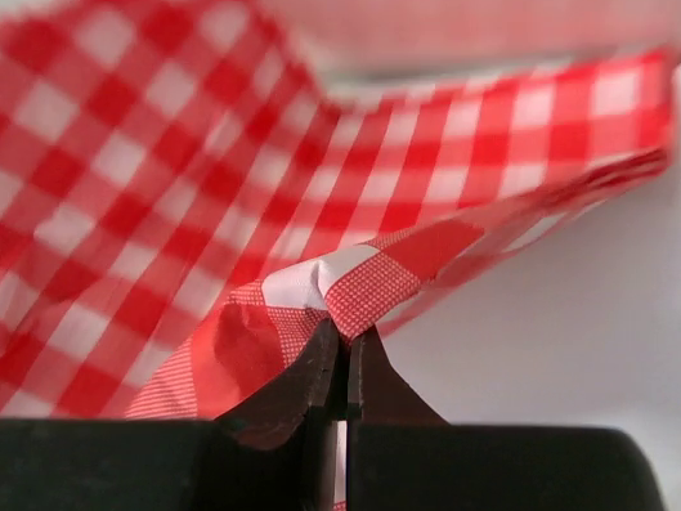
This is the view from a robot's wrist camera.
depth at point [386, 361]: 4.2 in
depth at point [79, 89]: 13.8 in
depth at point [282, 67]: 17.6 in
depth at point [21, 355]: 13.8 in
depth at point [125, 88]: 14.5 in
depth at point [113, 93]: 14.4 in
